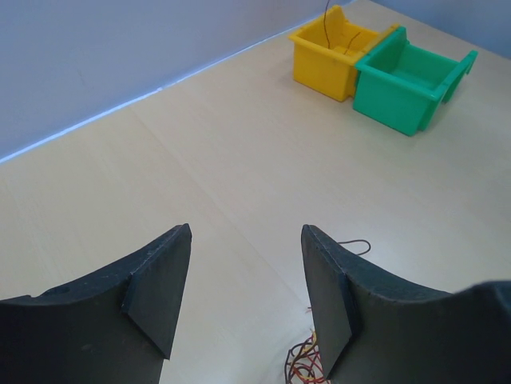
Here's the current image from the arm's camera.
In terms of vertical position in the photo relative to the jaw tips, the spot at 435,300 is further down.
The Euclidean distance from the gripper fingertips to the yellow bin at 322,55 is 40.0 centimetres.
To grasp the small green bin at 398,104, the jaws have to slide right.
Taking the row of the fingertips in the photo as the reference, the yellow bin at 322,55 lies above it.
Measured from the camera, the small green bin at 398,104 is 43.4 centimetres away.
